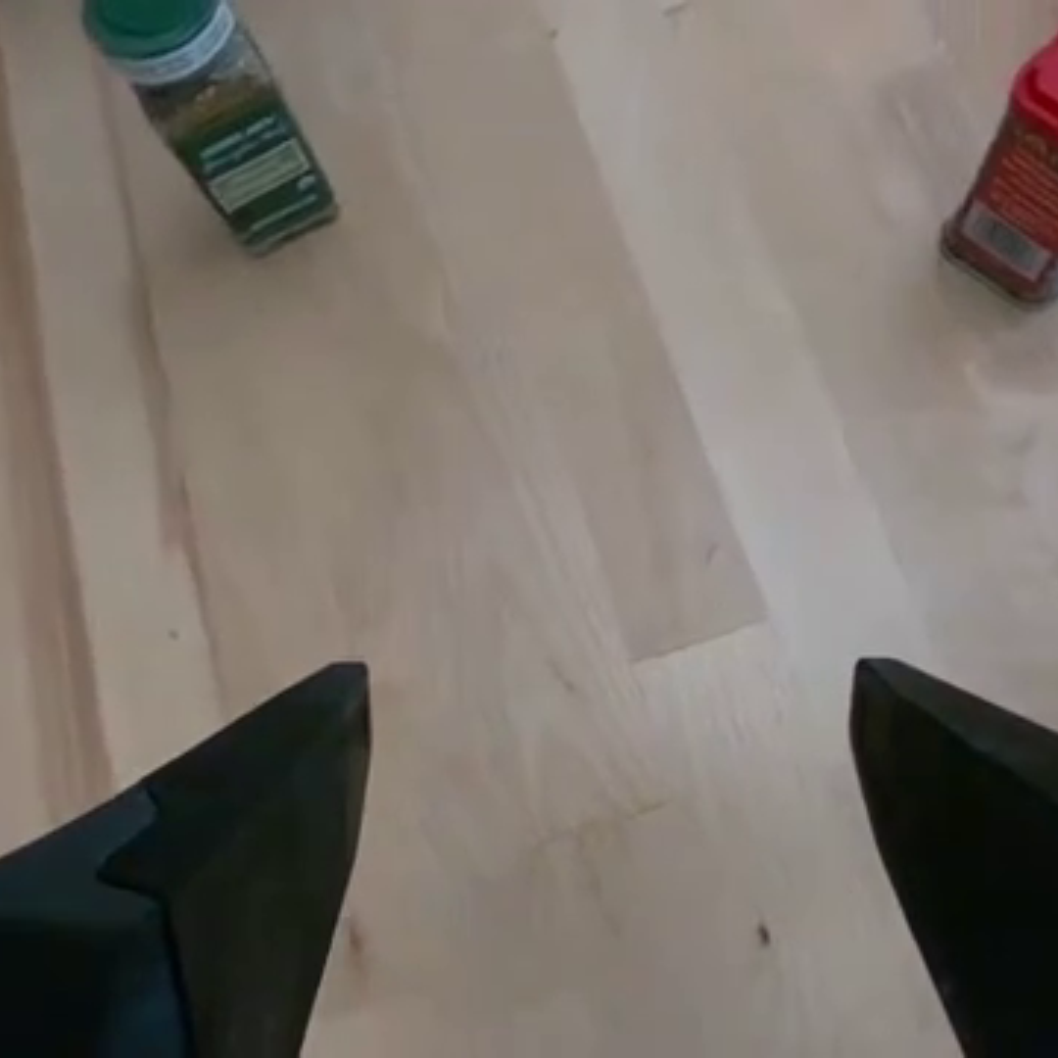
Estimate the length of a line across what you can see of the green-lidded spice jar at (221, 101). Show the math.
Physical size ≈ 4.1 cm
Endpoints: (165, 142), (268, 68)
Size in the image = √((268 - 165)² + (142 - 68)²) = 127 px
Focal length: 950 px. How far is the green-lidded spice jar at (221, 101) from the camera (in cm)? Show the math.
Depth = focal length × physical size / size in the image = 950 × 4.1 / 127 = 30.7 cm
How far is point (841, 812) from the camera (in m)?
0.30
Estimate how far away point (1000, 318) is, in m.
0.33
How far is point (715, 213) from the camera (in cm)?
35.9
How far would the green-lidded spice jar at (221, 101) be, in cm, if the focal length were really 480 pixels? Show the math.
Depth = focal length × physical size / size in the image = 480 × 4.1 / 127 = 15.5 cm
